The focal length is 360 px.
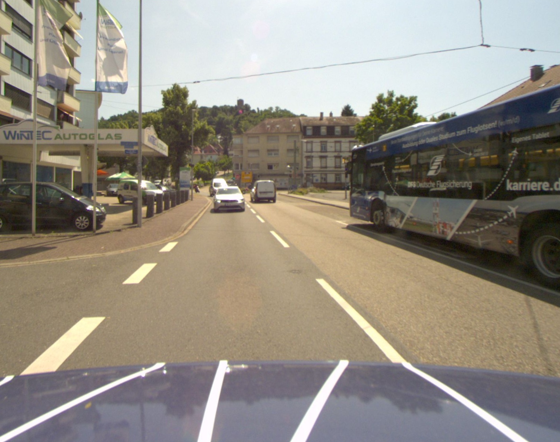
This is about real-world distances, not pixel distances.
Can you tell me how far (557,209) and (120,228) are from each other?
38.4ft

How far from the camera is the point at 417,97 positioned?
129 feet

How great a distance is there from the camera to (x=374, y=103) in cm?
4363

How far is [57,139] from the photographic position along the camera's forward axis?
1699 cm

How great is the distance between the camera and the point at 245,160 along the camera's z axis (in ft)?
252

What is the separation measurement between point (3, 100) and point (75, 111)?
11.7m

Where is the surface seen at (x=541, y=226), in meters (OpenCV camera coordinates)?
(3.87, 0.03, 6.19)

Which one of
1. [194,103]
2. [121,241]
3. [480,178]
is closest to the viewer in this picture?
[121,241]

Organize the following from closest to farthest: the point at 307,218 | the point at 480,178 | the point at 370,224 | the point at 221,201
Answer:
the point at 480,178
the point at 370,224
the point at 307,218
the point at 221,201

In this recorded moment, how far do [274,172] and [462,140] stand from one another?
7017 cm

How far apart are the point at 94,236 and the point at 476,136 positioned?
1005cm

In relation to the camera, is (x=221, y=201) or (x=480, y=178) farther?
(x=221, y=201)

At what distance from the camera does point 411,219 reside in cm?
953

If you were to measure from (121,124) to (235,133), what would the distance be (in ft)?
85.0

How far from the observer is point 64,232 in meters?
10.9

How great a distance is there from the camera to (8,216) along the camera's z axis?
9842mm

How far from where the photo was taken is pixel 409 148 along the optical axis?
9.53 m

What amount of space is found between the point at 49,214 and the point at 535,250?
11.8m

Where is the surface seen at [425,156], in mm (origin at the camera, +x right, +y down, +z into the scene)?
(3870, -1838, 10498)

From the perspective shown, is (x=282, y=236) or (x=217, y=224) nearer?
(x=282, y=236)

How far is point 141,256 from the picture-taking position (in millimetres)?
8469

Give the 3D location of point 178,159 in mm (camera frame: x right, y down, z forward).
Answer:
(-13130, -7895, 43302)

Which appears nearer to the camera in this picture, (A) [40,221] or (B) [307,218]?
(A) [40,221]
